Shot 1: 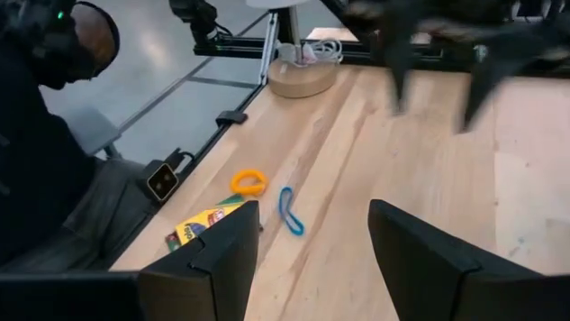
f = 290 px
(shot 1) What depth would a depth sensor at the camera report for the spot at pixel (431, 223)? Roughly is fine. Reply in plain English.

35 cm from the camera.

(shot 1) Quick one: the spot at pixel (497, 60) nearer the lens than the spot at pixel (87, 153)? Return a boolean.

true

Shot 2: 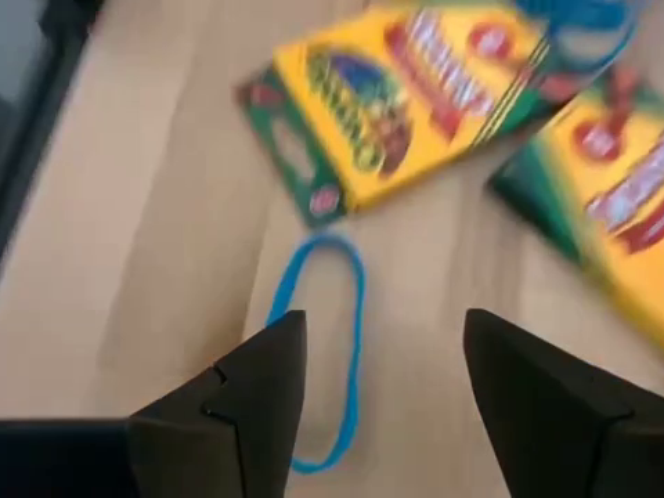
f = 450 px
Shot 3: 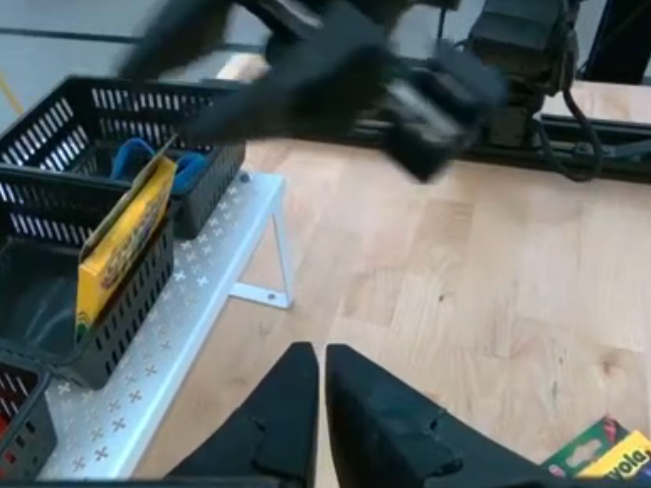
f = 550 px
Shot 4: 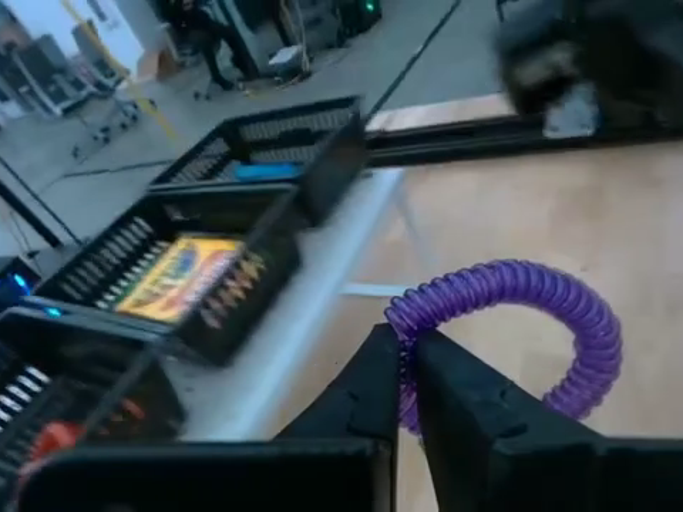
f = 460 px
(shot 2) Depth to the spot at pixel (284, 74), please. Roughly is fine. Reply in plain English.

About 17 cm.

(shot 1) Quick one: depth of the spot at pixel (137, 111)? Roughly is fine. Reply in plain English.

Roughly 245 cm from the viewpoint.

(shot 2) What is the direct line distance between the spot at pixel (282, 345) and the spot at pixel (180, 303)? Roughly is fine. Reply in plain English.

Somewhere around 8 cm.

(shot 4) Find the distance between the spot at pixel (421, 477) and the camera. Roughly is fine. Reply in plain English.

I'd estimate 31 cm.

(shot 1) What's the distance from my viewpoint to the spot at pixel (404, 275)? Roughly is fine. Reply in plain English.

I'd say 8 cm.

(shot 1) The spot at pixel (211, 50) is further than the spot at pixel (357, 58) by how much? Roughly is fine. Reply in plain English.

Around 17 cm deeper.

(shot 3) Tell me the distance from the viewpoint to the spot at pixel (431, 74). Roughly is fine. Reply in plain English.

It's about 23 cm away.

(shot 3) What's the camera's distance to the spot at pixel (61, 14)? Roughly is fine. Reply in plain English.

It's 299 cm away.

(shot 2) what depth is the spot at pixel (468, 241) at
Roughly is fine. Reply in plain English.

Depth: 16 cm.

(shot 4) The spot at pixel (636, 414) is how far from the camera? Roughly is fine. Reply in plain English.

28 cm.

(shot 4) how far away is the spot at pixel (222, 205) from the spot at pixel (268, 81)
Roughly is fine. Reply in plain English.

roughly 432 cm

